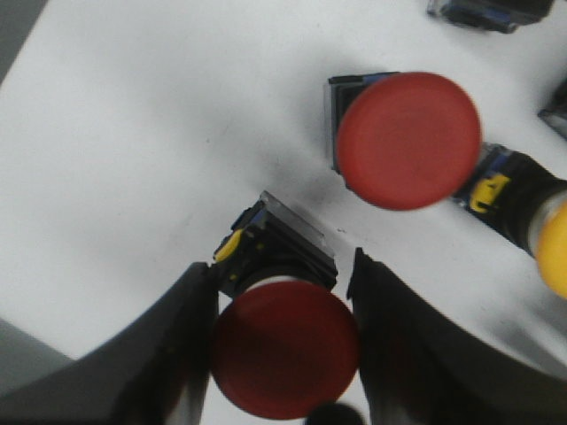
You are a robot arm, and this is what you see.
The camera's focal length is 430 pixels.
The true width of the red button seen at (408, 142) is 0.038 meters.
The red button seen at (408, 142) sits 0.117 meters from the camera.
